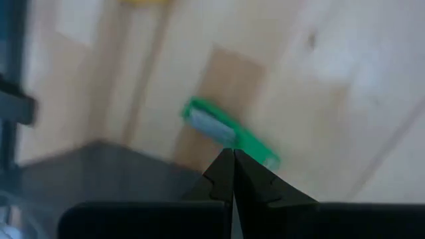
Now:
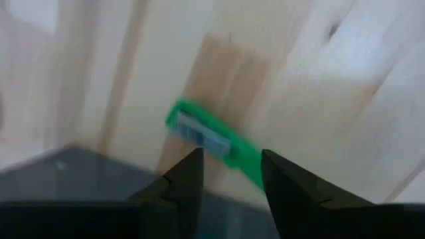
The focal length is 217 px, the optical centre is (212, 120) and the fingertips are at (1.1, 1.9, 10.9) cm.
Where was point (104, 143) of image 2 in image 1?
[127, 136]
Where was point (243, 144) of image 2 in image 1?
[245, 132]
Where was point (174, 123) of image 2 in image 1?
[189, 116]
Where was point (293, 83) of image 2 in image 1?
[283, 85]
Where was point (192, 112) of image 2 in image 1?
[203, 107]
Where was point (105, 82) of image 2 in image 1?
[129, 85]
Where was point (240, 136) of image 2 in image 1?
[242, 126]
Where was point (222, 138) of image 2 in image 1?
[228, 127]
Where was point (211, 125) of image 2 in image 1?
[219, 117]
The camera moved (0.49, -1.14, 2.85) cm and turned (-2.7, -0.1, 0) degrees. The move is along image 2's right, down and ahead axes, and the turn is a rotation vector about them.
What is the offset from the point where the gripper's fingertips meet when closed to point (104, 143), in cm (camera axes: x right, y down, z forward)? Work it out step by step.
In image 1: (127, 136)
Lens distortion: small
Corrected for the turn = (127, 136) rotated by (2.7, 0.1, 0) degrees = (128, 126)
Shift in x = 128 - 104 = 24 px
Pixels from centre = 128 - 212 = -84 px
Depth = (focal length · move right - pixels from centre · move ahead) / shift = (217 · 0.49 - (-84) · 2.85) / 24 = (106.33 - (-239.4)) / 24 = 345.73 / 24 = 14.4 cm
Right of the camera = (x - centre x) · depth / focal length = (104 - 212) · 14.4 / 217 = -7.2 cm
Down from the camera = (y - centre y) · depth / focal length = (143 - 120) · 14.4 / 217 = 1.5 cm
From the fingertips = (right, down, depth) - fingertips = (-7.2, 1.5, 14.4) - (1.1, 1.9, 10.9) = (-8.3, -0.4, 3.5) cm
Is that point where the fingertips would close? no
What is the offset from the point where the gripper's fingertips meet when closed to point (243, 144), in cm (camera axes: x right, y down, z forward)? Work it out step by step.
In image 1: (245, 132)
Lens distortion: small
Corrected for the turn = (245, 132) rotated by (2.7, 0.1, 0) degrees = (245, 122)
Shift in y = 122 - 144 = -22 px
Pixels from centre = 122 - 120 = 2 px
Depth = (focal length · move down - pixels from centre · move ahead) / shift = (217 · (-1.14) - 2 · 2.85) / (-22) = (-247.38 - 5.7) / (-22) = -253.08 / (-22) = 11.5 cm
Right of the camera = (x - centre x) · depth / focal length = (243 - 212) · 11.5 / 217 = 1.6 cm
Down from the camera = (y - centre y) · depth / focal length = (144 - 120) · 11.5 / 217 = 1.3 cm
From the fingertips = (right, down, depth) - fingertips = (1.6, 1.3, 11.5) - (1.1, 1.9, 10.9) = (0.5, -0.6, 0.6) cm
Is that point where the fingertips would close? maybe
